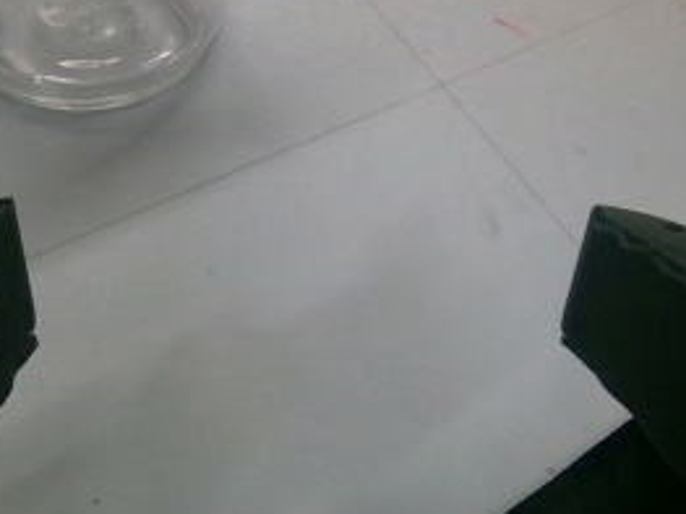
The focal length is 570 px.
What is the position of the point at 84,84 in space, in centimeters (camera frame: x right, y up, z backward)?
(-7.4, 4.9, -15.5)

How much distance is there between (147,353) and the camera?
12.6 centimetres

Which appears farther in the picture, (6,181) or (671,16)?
(671,16)

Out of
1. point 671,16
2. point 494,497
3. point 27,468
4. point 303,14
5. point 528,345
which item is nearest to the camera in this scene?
point 27,468

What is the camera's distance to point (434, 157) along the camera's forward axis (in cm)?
17.4

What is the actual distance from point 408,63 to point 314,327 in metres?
0.10

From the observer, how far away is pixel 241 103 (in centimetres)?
16.5

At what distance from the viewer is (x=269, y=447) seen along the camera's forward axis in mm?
124

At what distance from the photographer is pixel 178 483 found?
0.378 ft

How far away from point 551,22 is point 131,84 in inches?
5.84

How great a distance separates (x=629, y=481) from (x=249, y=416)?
0.300 ft

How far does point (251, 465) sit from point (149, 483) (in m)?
0.02

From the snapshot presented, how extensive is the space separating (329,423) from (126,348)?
0.165 ft

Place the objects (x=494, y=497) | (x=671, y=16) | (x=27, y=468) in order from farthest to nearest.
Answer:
1. (x=671, y=16)
2. (x=494, y=497)
3. (x=27, y=468)

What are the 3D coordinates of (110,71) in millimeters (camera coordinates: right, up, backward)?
(-68, 54, -159)

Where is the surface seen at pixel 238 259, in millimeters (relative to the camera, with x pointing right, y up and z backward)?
(-27, -1, -143)

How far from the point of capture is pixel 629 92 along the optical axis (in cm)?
20.6

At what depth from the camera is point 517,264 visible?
163mm

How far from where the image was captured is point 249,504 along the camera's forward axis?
0.12 m

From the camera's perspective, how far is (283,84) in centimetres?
17.2

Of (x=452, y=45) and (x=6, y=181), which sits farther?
(x=452, y=45)
